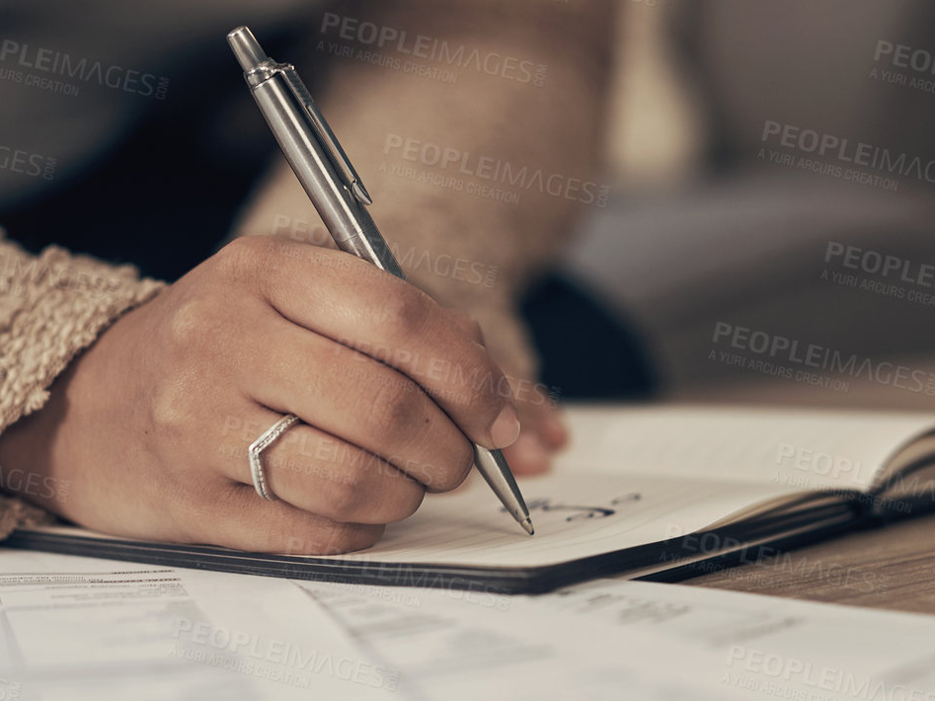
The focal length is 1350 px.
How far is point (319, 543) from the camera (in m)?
0.29
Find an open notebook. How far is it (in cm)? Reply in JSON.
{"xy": [668, 498], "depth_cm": 32.9}
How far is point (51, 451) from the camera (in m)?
0.32
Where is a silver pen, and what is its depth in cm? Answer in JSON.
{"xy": [339, 197], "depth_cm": 29.6}
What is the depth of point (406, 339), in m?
0.27
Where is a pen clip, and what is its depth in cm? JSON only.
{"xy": [326, 133], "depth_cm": 29.7}
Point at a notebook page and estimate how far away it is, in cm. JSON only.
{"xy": [561, 519], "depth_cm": 31.3}
